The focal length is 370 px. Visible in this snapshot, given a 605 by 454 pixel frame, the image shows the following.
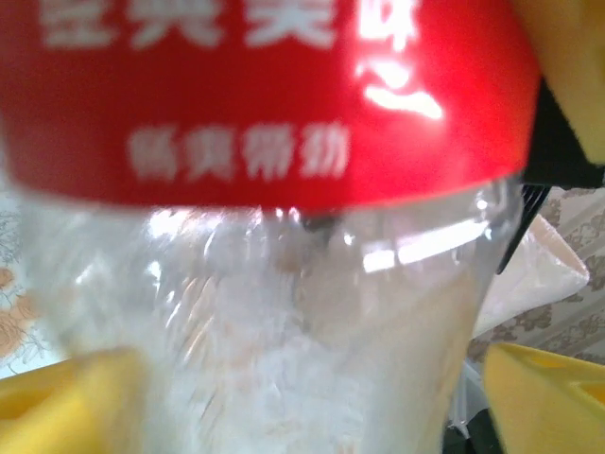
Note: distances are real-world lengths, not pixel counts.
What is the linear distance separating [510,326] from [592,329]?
13.7cm

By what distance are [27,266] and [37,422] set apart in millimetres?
366

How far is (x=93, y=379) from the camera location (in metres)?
0.078

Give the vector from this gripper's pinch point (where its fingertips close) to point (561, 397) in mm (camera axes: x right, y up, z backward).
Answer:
(45, 3, 27)

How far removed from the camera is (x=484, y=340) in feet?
2.389

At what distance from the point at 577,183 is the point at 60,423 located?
0.109 meters

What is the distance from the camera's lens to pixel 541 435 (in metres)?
0.073

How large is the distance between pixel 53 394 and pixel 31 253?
368 millimetres

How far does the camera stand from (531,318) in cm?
70.1

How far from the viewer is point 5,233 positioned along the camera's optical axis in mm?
358

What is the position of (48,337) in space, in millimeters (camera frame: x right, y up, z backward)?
(-226, -96, -320)

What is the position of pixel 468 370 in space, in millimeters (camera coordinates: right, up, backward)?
(319, -279, -716)

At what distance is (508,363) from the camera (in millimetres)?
83

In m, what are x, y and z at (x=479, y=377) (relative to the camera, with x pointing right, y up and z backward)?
(0.345, -0.298, -0.723)

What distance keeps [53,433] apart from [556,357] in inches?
4.03

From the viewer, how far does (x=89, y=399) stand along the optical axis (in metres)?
0.073

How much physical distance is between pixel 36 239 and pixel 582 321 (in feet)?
2.839

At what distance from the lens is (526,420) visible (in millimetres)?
78

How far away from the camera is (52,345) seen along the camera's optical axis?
1.042 ft
